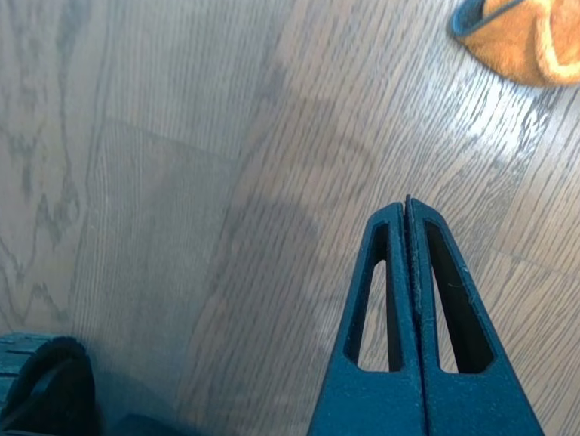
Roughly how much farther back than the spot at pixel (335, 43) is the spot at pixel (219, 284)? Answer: 77 mm
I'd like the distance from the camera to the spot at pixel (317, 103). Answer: 436 mm
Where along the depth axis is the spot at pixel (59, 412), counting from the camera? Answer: 489 mm
